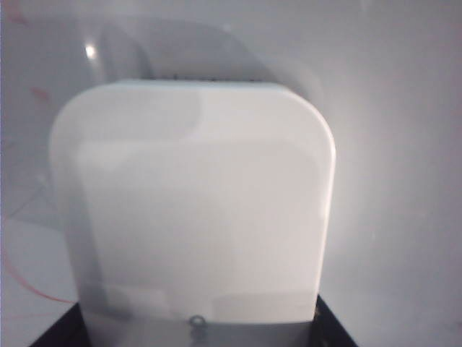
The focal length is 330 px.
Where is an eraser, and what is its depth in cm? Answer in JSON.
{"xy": [195, 202], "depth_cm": 7.7}
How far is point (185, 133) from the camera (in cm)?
7.3
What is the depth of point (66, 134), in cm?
7.0
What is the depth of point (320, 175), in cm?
7.7
